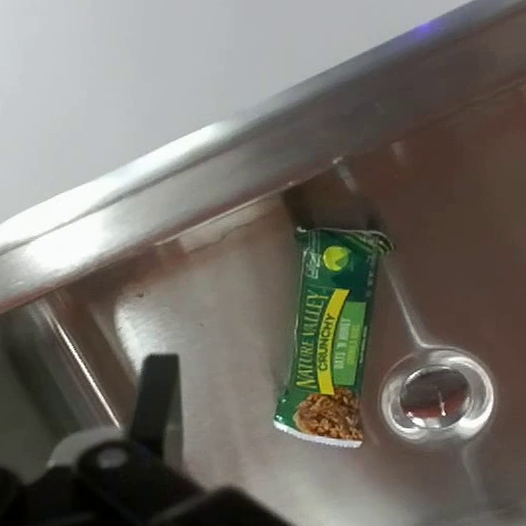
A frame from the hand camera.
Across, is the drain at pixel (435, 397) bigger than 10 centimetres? no
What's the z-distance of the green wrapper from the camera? roughly 44.3 centimetres
